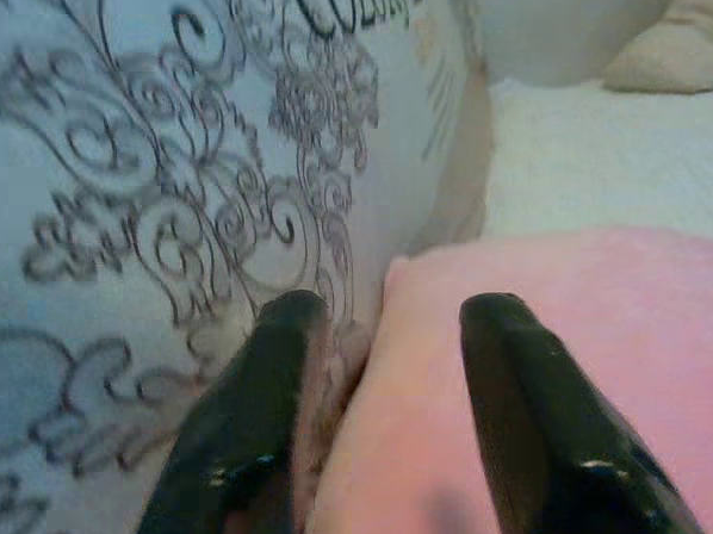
(1) Work out how far the spot at (91, 306) is from the spot at (261, 134). Use inches. No need to be exact.
Solution: Roughly 4 in.
(2) how much further is the spot at (117, 502) than the spot at (549, 334) from the cam
Use inches. No need to be exact.
Solution: Roughly 2 in.
(3) I'm trying to tell which is farther from the camera, the spot at (173, 409) or the spot at (14, 409).
Solution: The spot at (173, 409).
(4) Estimate depth: the spot at (91, 306). Use inches. No need to be exact.
Solution: Roughly 5 in.
(5) Does the gap between the lens and the spot at (385, 427) exceed 16 in?
Solution: No.
